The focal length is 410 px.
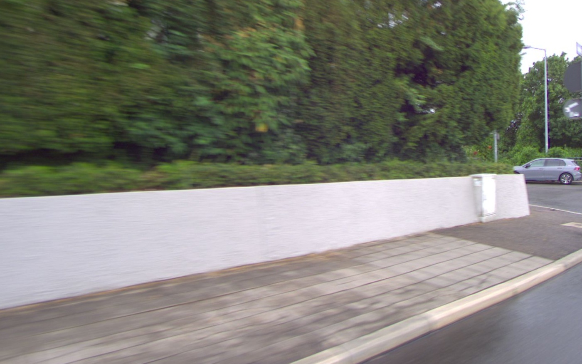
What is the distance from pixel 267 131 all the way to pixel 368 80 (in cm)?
212

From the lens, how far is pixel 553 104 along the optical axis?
26285 mm

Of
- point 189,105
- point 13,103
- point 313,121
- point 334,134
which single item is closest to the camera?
point 13,103

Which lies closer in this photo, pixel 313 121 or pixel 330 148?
pixel 313 121

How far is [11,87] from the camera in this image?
14.2 feet

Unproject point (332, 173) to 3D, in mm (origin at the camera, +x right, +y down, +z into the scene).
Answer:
(697, -135, 6827)

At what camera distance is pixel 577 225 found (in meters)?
8.40

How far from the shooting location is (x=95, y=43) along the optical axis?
4586mm

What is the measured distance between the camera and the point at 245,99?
572 centimetres

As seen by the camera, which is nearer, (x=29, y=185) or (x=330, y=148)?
(x=29, y=185)

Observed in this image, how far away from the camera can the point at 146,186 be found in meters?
5.25

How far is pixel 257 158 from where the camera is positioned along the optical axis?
6.41 meters

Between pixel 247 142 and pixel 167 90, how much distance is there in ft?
5.23

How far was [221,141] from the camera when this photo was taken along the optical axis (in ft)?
19.5

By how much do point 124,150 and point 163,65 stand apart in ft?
4.26

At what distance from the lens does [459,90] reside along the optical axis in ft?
27.8

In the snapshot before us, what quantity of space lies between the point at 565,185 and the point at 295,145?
1909cm

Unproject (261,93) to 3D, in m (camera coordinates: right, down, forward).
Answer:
(-0.41, -1.20, 5.84)

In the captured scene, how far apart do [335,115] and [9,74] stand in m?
4.30

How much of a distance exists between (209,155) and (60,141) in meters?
2.02

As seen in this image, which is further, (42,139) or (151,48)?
(151,48)

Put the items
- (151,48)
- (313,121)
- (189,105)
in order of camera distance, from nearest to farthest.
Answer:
(151,48) < (189,105) < (313,121)

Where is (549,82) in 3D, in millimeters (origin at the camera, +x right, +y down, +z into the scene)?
(17497, -6463, 26294)
